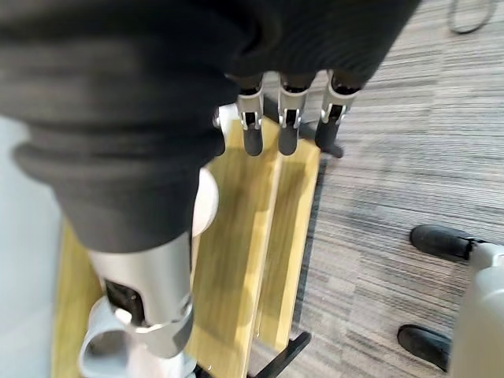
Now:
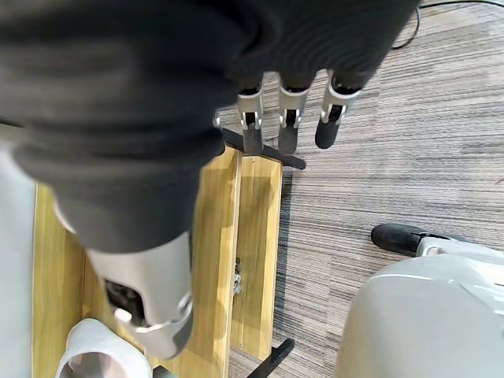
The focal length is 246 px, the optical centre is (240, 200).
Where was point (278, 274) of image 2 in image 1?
[302, 266]
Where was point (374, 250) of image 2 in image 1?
[411, 250]
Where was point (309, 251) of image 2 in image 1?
[336, 245]
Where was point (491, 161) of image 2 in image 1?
out of view
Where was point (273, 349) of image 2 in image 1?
[290, 341]
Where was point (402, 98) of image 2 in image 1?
[464, 88]
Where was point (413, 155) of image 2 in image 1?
[469, 153]
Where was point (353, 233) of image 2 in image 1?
[389, 231]
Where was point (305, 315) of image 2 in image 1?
[326, 310]
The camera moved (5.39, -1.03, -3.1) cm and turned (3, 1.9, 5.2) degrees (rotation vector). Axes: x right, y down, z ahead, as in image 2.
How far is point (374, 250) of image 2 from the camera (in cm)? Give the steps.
Match in image 1: (411, 250)
Lens distortion: small
Without the rotation = (411, 250) rotated by (-3, -1.9, -5.2) degrees = (405, 247)
Disparity in x = 405 - 374 = 31 px
Pixels from centre = 405 - 240 = 165 px
Depth = (focal length × move right - pixels from centre × move ahead) / disparity = (246 × 5.39 - 165 × (-3.1)) / 31 = (1325.94 - (-511.5)) / 31 = 1837.44 / 31 = 59.3 cm
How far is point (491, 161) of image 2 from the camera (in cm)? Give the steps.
Match in image 1: out of view, so can't triangulate
Depth by eye ≈ 48.4 cm
